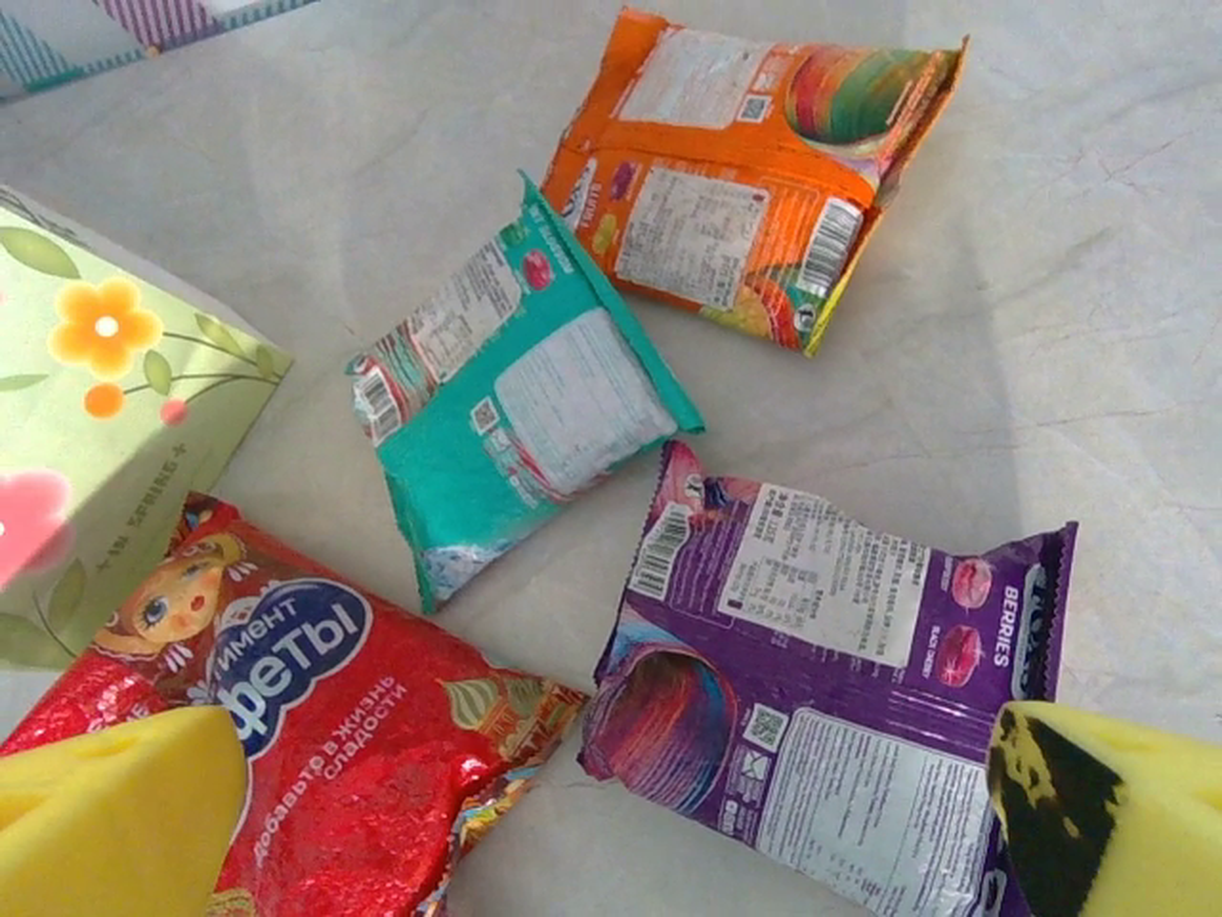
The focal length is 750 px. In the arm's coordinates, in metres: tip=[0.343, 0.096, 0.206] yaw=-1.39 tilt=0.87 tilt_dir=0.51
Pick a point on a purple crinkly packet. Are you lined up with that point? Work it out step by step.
Purple crinkly packet: pixel (808, 669)
Spot straight below the gripper: (796, 734)
Gap right in the image ≈ 0.006 m
Gap up in the image ≈ 0.019 m
Image right, in the arm's axes = (cos(yaw), sin(yaw)) = (cos(-1.39), sin(-1.39)) = (0.180, -0.984)
Image up, in the arm's axes = (-sin(yaw), cos(yaw)) = (0.984, 0.180)
Move = gap right · image right + gap up · image up = 0.006 · (0.180, -0.984) + 0.019 · (0.984, 0.180) = (0.020, -0.002) m
Target = tip + move = (0.343, 0.096) + (0.020, -0.002) = (0.363, 0.094) m
Distance to move = √(0.020² + (-0.002)²) = 0.02010 m
Lined up (within 0.02 m)? 0.02010 ≥ 0.02, so no
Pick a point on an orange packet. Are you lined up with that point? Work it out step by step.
Orange packet: pixel (722, 176)
Spot straight below the gripper: (796, 734)
Gap right in the image ≈ -0.008 m
Gap up in the image ≈ 0.211 m
Image right, in the arm's axes = (cos(yaw), sin(yaw)) = (cos(-1.39), sin(-1.39)) = (0.180, -0.984)
Image up, in the arm's axes = (-sin(yaw), cos(yaw)) = (0.984, 0.180)
Move = gap right · image right + gap up · image up = -0.008 · (0.180, -0.984) + 0.211 · (0.984, 0.180) = (0.206, 0.046) m
Target = tip + move = (0.343, 0.096) + (0.206, 0.046) = (0.549, 0.142) m
Distance to move = √(0.206² + 0.046²) = 0.211 m
Lined up (within 0.02 m)? 0.211 ≥ 0.02, so no
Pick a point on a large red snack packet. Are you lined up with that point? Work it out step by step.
Large red snack packet: pixel (388, 740)
Spot straight below the gripper: (796, 734)
Gap right in the image ≈ -0.145 m
Gap up in the image ≈ 0.000 m
Image right, in the arm's axes = (cos(yaw), sin(yaw)) = (cos(-1.39), sin(-1.39)) = (0.180, -0.984)
Image up, in the arm's axes = (-sin(yaw), cos(yaw)) = (0.984, 0.180)
Move = gap right · image right + gap up · image up = -0.145 · (0.180, -0.984) + 0.000 · (0.984, 0.180) = (-0.026, 0.143) m
Target = tip + move = (0.343, 0.096) + (-0.026, 0.143) = (0.317, 0.239) m
Distance to move = √((-0.026)² + 0.143²) = 0.145 m
Lined up (within 0.02 m)? 0.145 ≥ 0.02, so no
